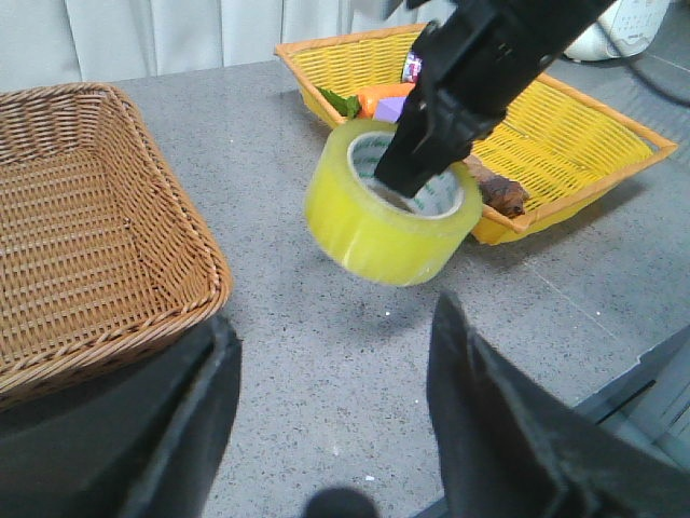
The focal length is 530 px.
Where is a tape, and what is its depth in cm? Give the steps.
Position in the image: (394, 240)
Edges: (317, 166), (457, 246)
Size in pixels = √((457 − 317)² + (246 − 166)²) = 161 px
True size ≈ 10.1 cm
Distance = focal length × true size ÷ size in pixels = 530 × 10.1 ÷ 161 = 33.2 cm
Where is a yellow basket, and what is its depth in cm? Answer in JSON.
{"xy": [562, 142], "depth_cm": 64.5}
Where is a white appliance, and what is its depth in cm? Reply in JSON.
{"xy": [631, 22], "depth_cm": 87.9}
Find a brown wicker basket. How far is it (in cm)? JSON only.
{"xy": [113, 264], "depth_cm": 42.1}
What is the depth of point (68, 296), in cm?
39.3
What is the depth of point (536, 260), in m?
0.497
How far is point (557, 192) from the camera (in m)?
0.575
